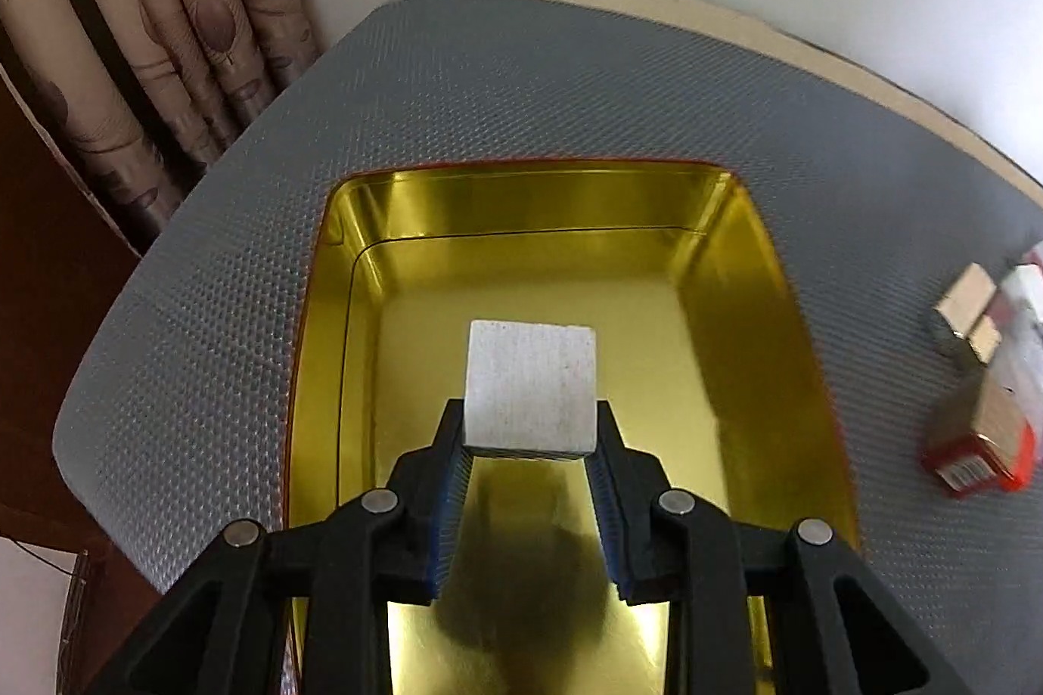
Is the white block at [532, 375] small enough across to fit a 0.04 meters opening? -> Yes.
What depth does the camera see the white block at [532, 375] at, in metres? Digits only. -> 0.105
